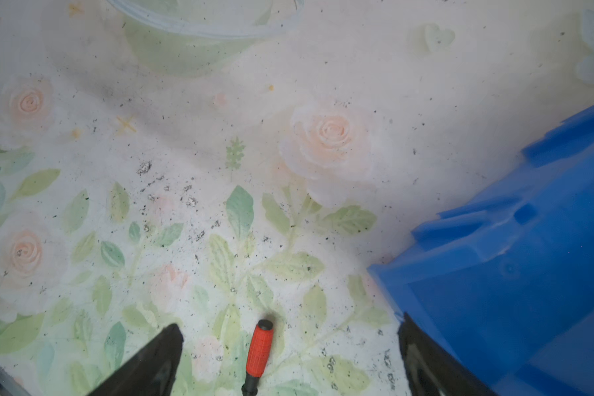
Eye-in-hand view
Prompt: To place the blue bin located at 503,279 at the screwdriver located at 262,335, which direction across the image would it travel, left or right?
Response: left

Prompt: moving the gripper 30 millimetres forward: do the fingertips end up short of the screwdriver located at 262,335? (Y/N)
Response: Y

